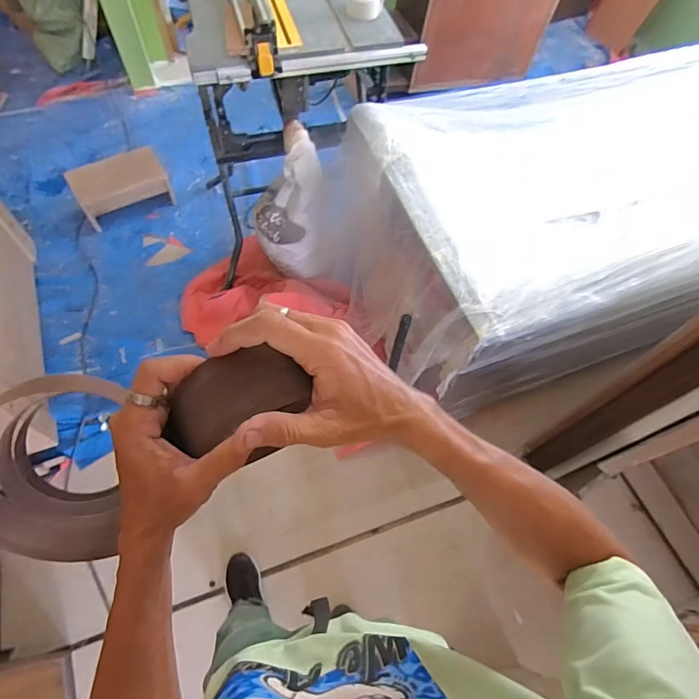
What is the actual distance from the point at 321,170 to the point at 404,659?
142.0cm

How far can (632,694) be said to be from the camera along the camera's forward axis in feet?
0.778

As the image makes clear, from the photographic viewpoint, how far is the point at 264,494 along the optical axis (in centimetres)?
142.6

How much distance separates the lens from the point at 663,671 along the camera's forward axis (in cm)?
24.4

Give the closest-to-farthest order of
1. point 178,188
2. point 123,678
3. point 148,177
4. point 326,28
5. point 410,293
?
point 123,678, point 410,293, point 326,28, point 148,177, point 178,188

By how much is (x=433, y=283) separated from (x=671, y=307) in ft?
2.203

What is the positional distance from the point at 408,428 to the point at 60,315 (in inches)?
76.48

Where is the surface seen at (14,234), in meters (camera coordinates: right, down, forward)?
(-1.295, -0.441, 1.659)

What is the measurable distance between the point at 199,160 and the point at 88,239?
2.436 ft

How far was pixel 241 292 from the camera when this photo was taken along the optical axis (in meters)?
1.746

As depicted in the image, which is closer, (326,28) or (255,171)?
(326,28)

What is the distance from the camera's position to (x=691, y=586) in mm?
1328

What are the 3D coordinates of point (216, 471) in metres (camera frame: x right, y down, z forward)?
(-0.084, 0.078, 0.266)

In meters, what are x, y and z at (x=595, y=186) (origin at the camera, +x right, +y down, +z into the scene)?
(0.780, -0.514, 1.417)

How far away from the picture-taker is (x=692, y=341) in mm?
928

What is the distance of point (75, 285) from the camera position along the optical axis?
1.870m

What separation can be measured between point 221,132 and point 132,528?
146.3 centimetres

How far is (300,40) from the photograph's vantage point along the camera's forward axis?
132.0cm

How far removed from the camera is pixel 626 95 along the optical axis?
5.389 feet

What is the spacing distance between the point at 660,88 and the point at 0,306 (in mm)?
2373

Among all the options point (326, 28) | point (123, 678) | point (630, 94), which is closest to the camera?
point (123, 678)

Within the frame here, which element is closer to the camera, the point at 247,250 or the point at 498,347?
the point at 498,347

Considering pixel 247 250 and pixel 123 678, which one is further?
pixel 247 250
